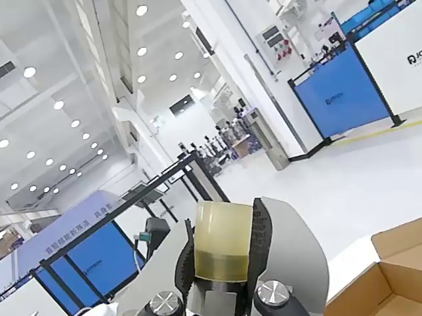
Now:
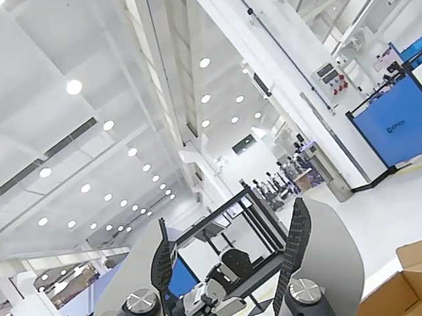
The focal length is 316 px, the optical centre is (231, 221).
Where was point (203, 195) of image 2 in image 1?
[138, 156]
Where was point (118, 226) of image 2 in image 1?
[43, 187]
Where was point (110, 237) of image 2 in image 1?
[34, 198]
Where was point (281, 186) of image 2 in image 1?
[218, 151]
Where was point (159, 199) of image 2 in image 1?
[89, 159]
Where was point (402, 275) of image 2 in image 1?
[379, 267]
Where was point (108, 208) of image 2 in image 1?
[31, 167]
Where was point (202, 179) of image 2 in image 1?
[137, 140]
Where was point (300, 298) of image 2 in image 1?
moved
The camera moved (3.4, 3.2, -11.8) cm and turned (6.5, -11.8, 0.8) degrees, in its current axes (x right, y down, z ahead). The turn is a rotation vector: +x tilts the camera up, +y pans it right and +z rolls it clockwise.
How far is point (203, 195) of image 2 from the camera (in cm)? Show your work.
Match in image 1: (138, 156)
Lens distortion: small
With the camera's turn undone = (138, 156) rotated by (-6.5, 11.8, -0.8) degrees = (206, 195)
Parallax in x = 206 − 203 = 3 px, too small to triangulate
Depth by eye ≈ 600.8 cm
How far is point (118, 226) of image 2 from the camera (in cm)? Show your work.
Match in image 1: (43, 187)
Lens distortion: small
With the camera's turn undone = (43, 187) rotated by (-6.5, 11.8, -0.8) degrees = (123, 226)
Parallax in x = 123 − 118 = 5 px, too small to triangulate
Depth by eye ≈ 641.8 cm
